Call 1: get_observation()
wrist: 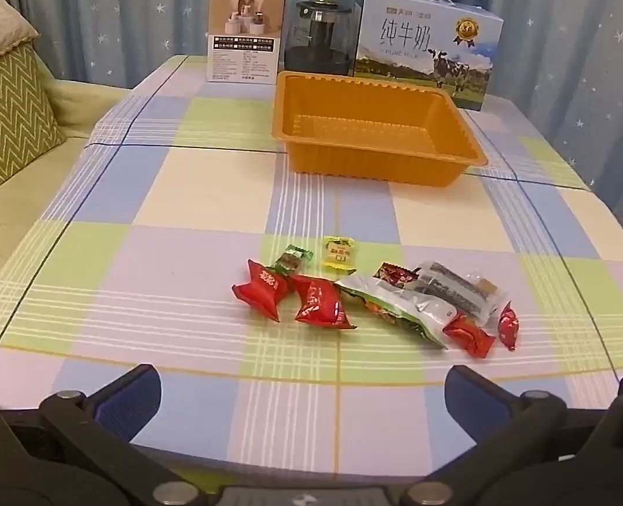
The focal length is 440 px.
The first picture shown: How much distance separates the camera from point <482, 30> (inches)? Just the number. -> 28
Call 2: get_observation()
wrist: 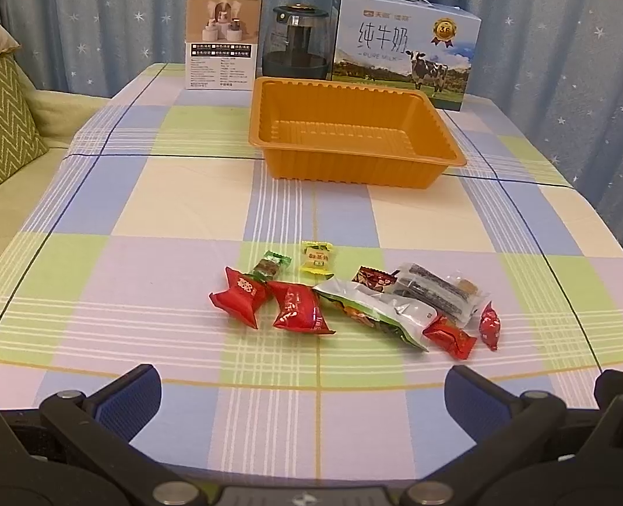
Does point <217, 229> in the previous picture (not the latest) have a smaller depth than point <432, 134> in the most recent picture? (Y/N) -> Y
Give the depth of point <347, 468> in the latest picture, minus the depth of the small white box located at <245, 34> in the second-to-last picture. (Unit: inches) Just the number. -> -17
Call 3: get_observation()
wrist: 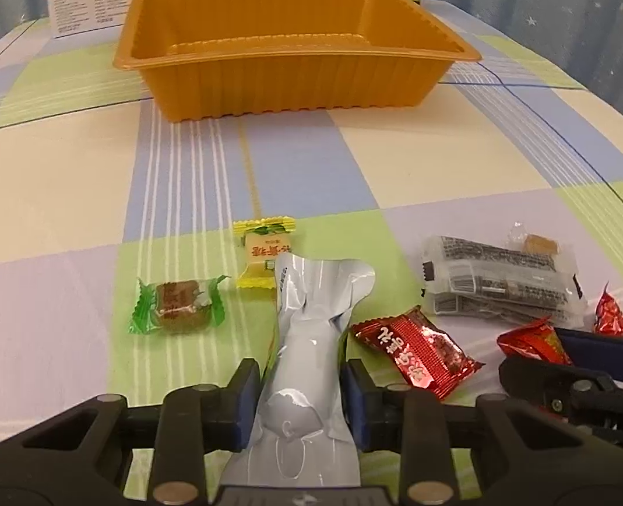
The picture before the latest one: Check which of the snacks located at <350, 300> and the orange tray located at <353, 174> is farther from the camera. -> orange tray
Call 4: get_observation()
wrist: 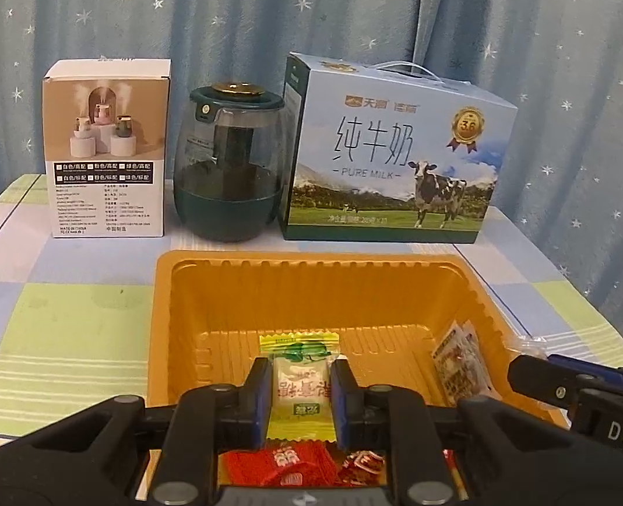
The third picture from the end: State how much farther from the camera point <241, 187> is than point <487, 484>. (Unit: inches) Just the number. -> 19
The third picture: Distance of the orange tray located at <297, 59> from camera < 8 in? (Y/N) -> N
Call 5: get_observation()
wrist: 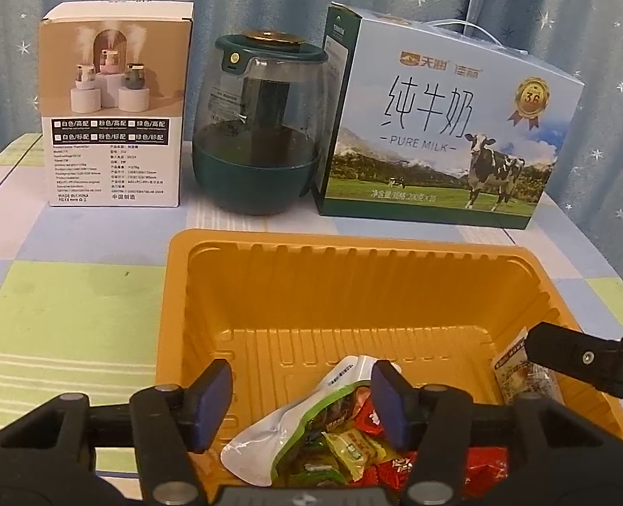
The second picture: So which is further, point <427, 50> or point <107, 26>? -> point <107, 26>
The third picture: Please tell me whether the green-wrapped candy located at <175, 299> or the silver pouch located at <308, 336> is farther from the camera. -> green-wrapped candy
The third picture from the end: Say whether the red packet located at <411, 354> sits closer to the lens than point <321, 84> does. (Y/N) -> Y
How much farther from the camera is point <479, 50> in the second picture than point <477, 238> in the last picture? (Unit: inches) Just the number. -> 18
